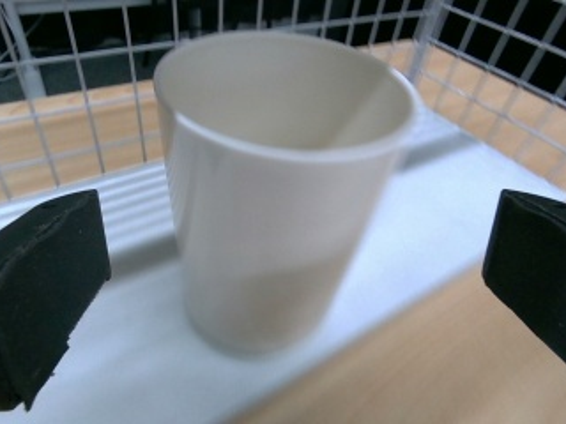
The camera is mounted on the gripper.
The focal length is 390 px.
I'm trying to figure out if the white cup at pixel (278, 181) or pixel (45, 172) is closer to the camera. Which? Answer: The white cup at pixel (278, 181).
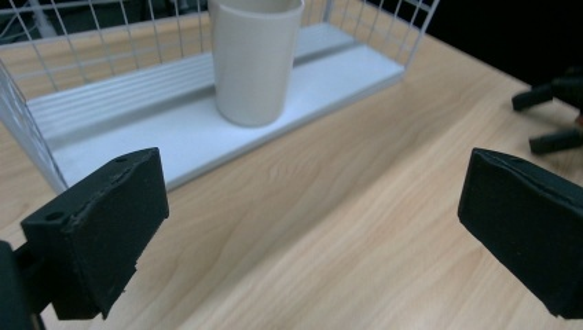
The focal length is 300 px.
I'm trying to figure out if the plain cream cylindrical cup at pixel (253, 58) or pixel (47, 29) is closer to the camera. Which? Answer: The plain cream cylindrical cup at pixel (253, 58).
